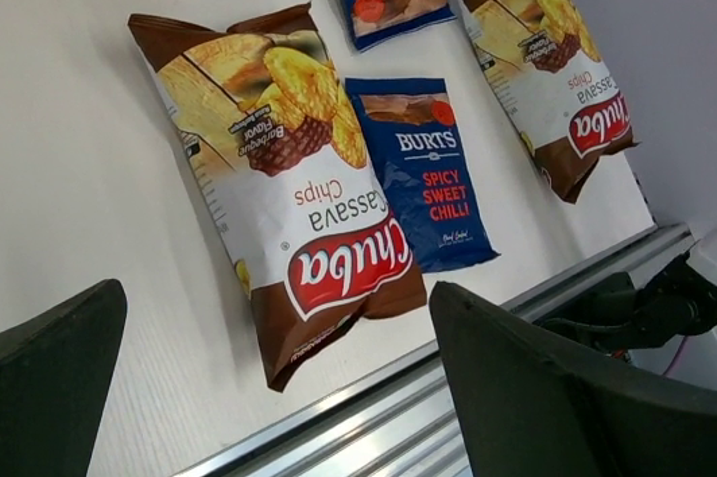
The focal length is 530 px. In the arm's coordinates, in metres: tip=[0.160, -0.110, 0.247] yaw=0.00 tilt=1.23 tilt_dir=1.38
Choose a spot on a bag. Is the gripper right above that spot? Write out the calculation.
Bag: pixel (407, 117)
Where the gripper would land: (115, 348)
Gap right in the image: about 0.252 m
Gap up in the image: about 0.232 m
Image right, in the arm's axes = (cos(yaw), sin(yaw)) = (cos(0.00), sin(0.00)) = (1.000, 0.000)
Image up, in the arm's axes = (-sin(yaw), cos(yaw)) = (0.000, 1.000)
Move = gap right * image right + gap up * image up = 0.252 * (1.000, 0.000) + 0.232 * (0.000, 1.000) = (0.252, 0.232) m
Target = tip + move = (0.160, -0.110) + (0.252, 0.232) = (0.412, 0.122) m
Distance to move = sqrt(0.252^2 + 0.232^2) = 0.343 m
Lined up (within 0.02 m)? 0.343 >= 0.02, so no
